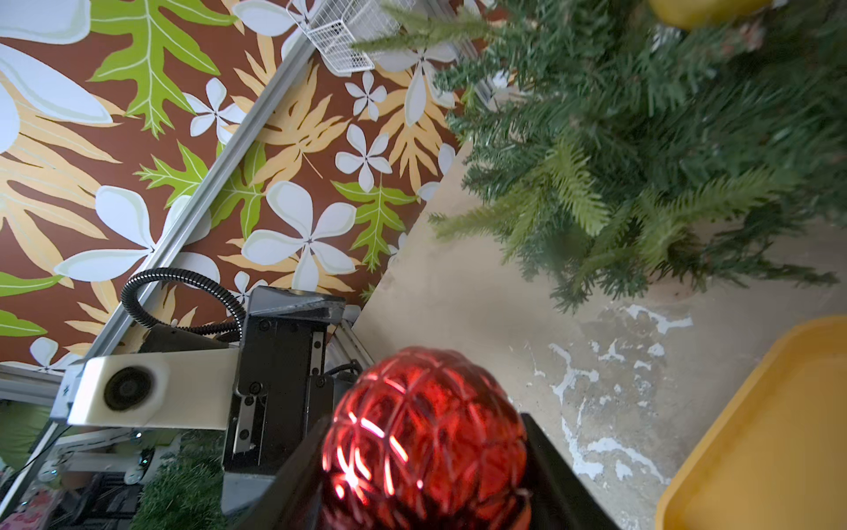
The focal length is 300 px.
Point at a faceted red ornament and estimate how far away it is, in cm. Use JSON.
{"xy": [425, 444], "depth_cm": 6.4}
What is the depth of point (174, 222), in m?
0.530
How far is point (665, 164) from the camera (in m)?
0.189
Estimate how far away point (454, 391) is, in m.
0.071
